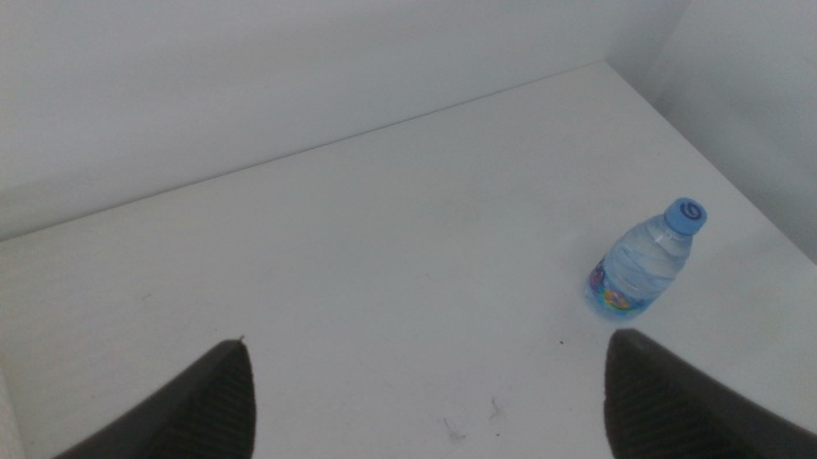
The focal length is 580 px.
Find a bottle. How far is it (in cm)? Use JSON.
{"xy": [633, 274], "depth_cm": 54.3}
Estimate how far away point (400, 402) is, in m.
0.543
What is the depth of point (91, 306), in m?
0.554
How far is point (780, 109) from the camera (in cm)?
82.5
